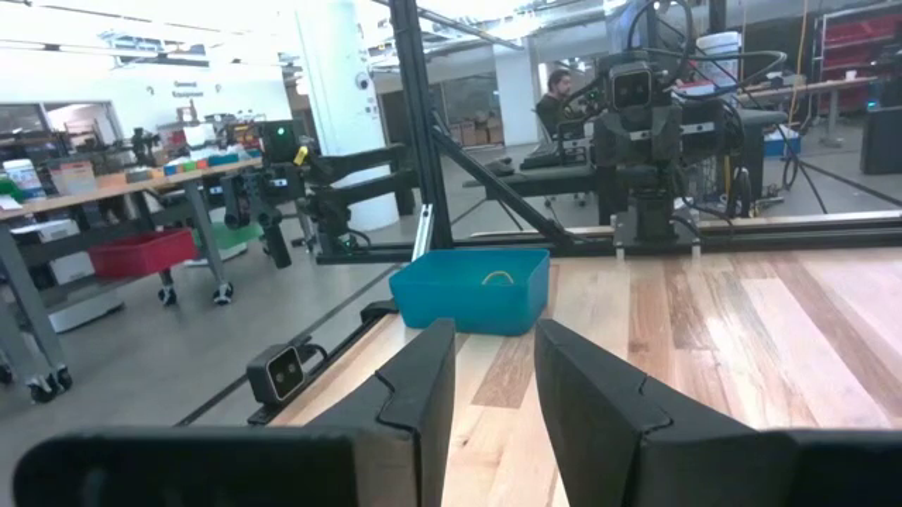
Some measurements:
What depth would a depth sensor at the camera report for the teal-blue bin located at 481,288? I need it in cm. -> 51.8
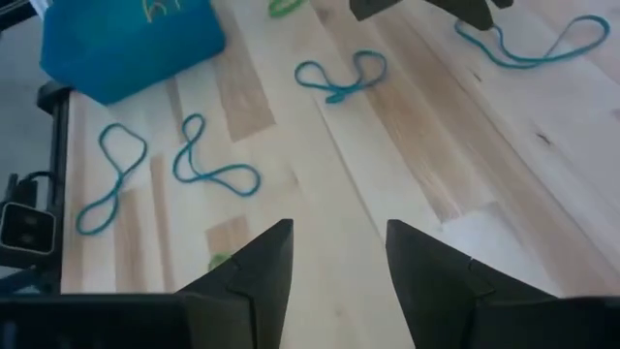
What depth would a depth sensor at the camera report for the teal-blue bin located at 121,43? I need it in cm. -> 31.1
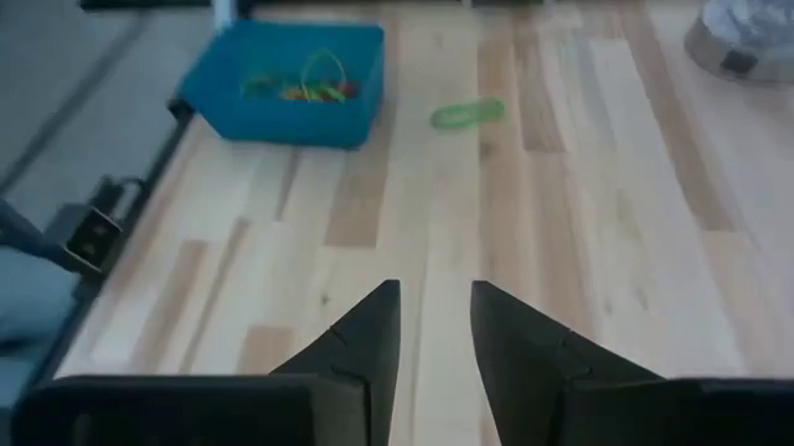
What depth would a depth sensor at the camera report for the teal-blue bin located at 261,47? I need it in cm. -> 46.0
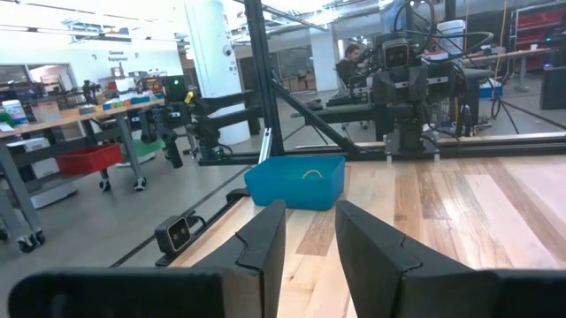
What depth would a depth sensor at the camera report for the teal-blue bin located at 278,181? I need it in cm. -> 53.4
